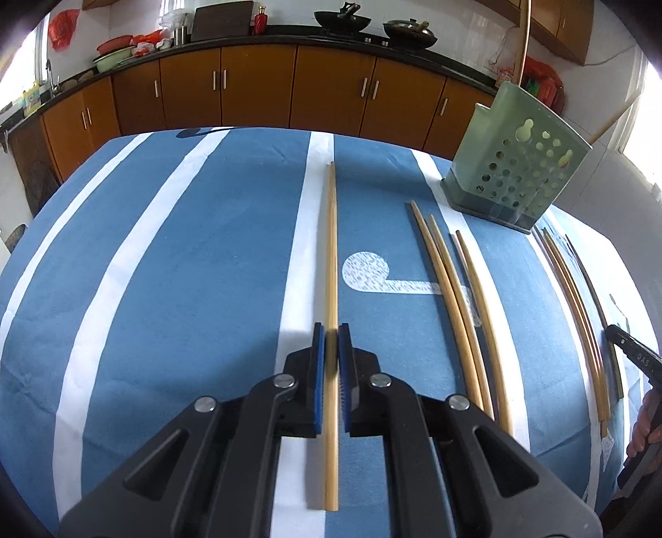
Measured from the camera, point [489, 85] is 1259 millimetres away.
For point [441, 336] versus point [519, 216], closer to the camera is point [441, 336].
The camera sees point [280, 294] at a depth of 142 millimetres.
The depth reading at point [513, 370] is 129 millimetres.
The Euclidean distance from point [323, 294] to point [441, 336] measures 76 millimetres.
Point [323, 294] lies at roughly 147 millimetres from the camera.
